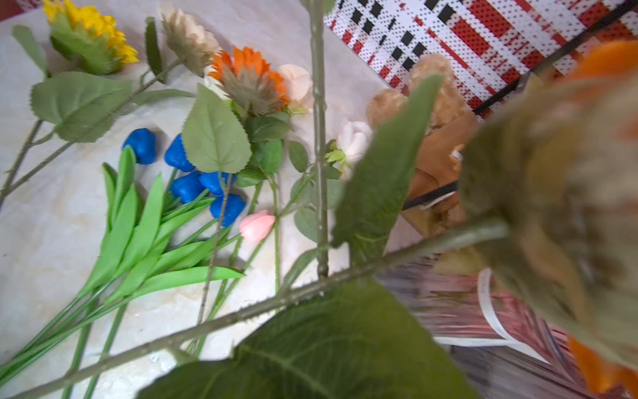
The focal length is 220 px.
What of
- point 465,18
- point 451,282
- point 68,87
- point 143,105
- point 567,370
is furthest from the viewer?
point 465,18

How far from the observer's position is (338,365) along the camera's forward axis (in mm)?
63

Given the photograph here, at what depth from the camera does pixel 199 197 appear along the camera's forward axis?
0.896ft

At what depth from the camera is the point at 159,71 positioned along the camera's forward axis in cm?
32.0

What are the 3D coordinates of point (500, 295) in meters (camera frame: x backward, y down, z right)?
(-0.171, 0.071, 0.138)

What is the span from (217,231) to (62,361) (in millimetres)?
176

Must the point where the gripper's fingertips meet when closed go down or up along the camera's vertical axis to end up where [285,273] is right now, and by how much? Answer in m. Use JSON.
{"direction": "down", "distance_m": 0.047}

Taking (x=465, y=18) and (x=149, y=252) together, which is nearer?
(x=149, y=252)

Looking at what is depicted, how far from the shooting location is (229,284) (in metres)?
0.279

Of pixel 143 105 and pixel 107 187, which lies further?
pixel 143 105

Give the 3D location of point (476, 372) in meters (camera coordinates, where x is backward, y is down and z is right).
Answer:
(-0.291, 0.216, 0.203)

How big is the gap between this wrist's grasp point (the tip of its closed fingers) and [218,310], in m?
0.226

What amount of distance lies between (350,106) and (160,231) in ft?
1.166

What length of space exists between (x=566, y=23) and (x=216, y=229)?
0.543 m

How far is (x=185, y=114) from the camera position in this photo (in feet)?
1.075

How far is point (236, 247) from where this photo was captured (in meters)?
0.294

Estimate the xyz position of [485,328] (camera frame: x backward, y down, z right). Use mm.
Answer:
(-194, 107, 143)

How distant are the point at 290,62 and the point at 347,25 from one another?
0.578ft

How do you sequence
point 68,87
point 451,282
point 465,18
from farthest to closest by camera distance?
point 465,18 > point 68,87 > point 451,282

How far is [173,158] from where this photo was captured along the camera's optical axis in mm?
276

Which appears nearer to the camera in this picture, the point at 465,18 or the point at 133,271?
the point at 133,271

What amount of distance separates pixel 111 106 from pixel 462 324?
17.85 inches

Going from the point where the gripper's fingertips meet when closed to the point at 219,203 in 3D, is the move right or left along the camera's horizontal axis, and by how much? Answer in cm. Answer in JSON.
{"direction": "left", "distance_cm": 12.6}

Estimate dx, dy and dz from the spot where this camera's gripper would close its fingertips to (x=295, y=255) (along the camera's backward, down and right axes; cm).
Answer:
(-21.9, 2.8, -3.6)

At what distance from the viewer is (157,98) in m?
0.321

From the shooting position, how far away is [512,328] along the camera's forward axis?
6.64 inches

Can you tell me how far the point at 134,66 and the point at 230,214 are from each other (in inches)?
10.17
